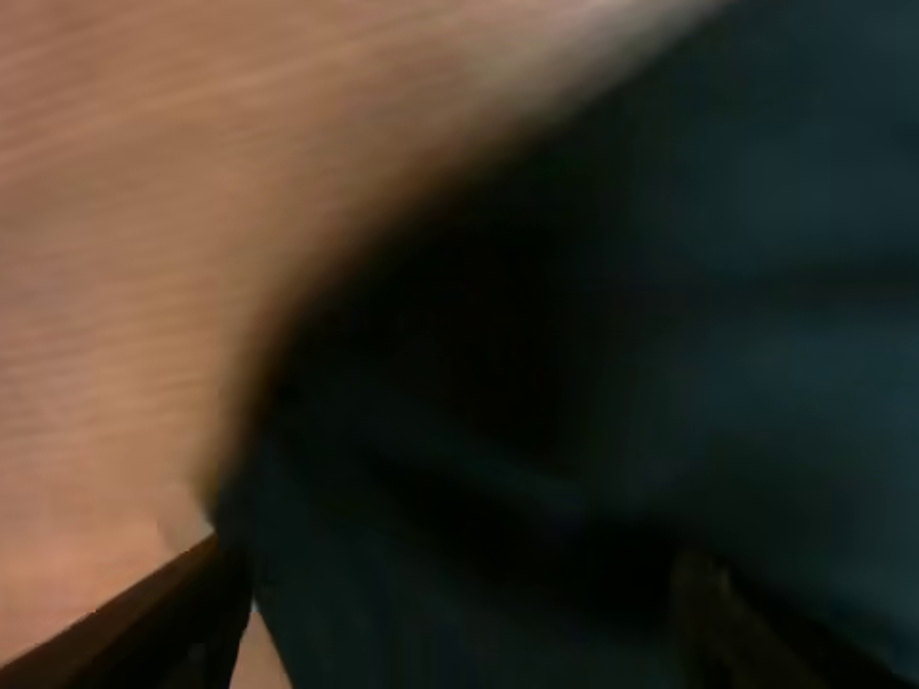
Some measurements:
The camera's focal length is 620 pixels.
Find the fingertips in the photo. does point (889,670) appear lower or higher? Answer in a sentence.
Point (889,670) is lower in the photo.

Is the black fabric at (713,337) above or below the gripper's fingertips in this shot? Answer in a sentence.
The black fabric at (713,337) appears above the gripper's fingertips in the shot.

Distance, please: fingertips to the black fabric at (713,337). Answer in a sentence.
The black fabric at (713,337) lies roughly 2.6 inches from the fingertips.

